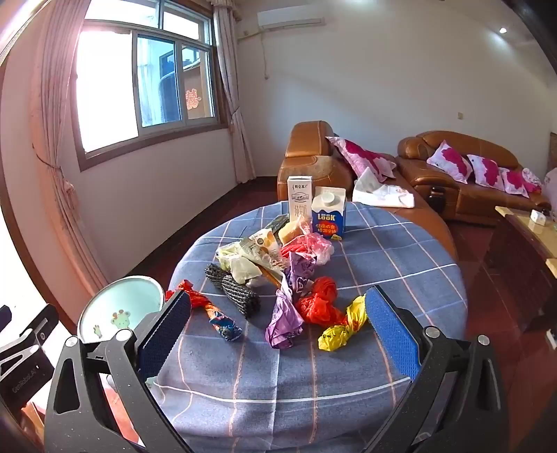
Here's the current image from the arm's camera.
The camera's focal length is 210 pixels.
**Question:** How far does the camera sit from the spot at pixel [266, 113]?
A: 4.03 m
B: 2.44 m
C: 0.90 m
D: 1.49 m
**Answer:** B

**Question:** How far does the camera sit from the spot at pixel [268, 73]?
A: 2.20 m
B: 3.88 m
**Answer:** A

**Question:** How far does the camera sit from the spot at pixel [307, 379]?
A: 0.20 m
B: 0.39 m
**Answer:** A

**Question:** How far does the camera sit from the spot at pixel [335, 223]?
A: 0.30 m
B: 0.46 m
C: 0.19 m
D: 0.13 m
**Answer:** B

